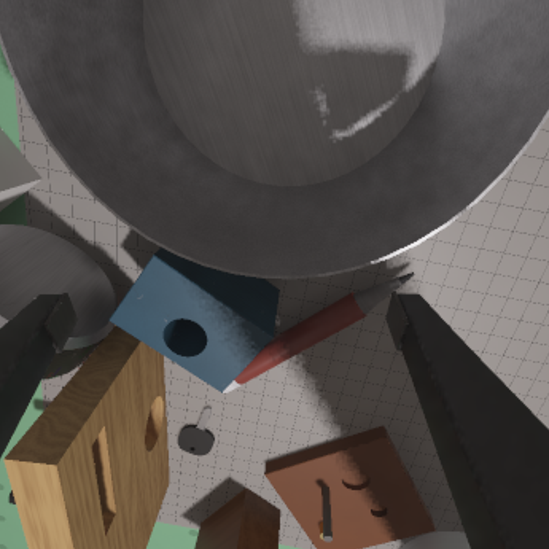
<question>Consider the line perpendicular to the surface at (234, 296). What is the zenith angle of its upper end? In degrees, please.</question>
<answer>90</answer>
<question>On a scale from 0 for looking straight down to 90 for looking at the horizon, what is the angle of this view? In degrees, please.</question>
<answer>24</answer>
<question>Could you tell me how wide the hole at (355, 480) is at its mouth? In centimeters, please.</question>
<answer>2.1</answer>
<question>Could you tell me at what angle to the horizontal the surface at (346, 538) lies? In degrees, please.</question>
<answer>0</answer>
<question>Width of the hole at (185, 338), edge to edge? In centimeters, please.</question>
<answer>2.3</answer>
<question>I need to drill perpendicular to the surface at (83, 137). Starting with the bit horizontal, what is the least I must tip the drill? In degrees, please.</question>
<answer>4</answer>
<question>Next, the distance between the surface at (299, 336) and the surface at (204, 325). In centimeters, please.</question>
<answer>6.9</answer>
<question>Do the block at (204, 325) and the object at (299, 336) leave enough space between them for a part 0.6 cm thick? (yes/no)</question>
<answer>Yes</answer>
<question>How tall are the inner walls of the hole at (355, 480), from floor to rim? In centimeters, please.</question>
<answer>0.4</answer>
